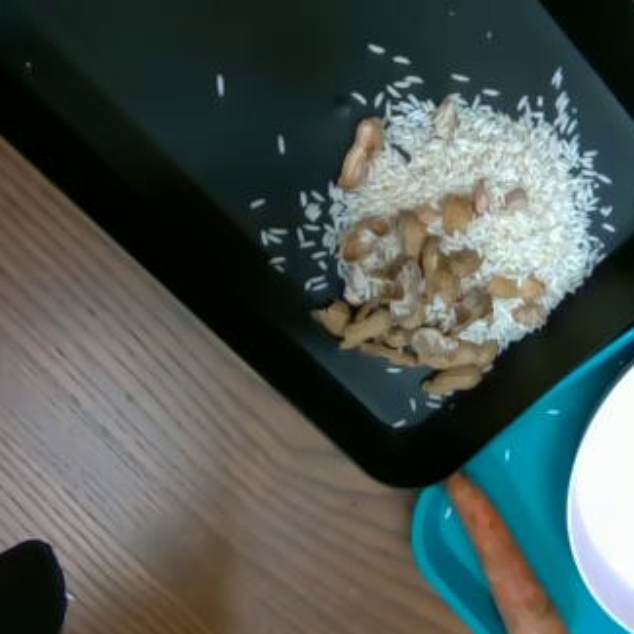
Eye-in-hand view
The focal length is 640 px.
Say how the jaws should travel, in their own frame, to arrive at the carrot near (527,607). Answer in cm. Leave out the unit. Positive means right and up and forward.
[7, -16, 14]
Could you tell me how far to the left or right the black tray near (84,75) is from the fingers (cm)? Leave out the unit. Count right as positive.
-11
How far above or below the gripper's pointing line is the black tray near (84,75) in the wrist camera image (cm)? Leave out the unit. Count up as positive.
6
